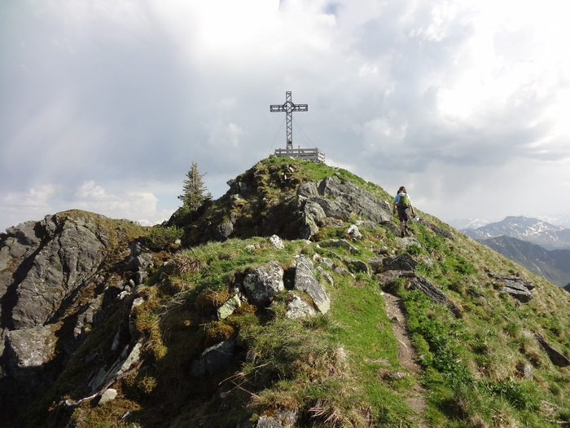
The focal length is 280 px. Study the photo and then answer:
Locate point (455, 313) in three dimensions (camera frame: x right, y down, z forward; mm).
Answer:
(8569, 4990, 14258)

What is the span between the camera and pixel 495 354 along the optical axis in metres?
10.7

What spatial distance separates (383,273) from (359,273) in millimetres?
2093

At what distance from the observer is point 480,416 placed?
6.52 metres

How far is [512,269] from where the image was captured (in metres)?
29.4

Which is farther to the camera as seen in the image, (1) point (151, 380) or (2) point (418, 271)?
(2) point (418, 271)

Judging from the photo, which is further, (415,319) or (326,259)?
(326,259)

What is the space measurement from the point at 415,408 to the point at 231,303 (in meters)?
6.19

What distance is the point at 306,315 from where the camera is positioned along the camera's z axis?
9781mm

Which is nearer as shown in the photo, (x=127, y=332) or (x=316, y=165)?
(x=127, y=332)

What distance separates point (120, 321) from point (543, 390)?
52.3 feet

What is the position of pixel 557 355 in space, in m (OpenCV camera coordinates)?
(14.36, 7.42, 14.96)

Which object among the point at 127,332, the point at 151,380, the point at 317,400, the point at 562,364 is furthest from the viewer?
the point at 562,364

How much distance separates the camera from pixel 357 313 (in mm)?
11469

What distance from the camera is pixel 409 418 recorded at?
6.42 meters

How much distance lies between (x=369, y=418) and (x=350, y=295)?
6.89 m

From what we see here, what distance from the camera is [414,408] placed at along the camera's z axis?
6.96 meters

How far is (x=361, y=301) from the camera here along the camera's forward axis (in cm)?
1268

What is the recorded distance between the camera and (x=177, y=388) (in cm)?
873

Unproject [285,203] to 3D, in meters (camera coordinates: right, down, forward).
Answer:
(0.04, -1.12, 30.09)

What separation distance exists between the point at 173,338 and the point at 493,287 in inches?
939

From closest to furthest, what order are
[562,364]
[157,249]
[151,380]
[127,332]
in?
[151,380], [127,332], [562,364], [157,249]

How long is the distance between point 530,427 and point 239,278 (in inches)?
367
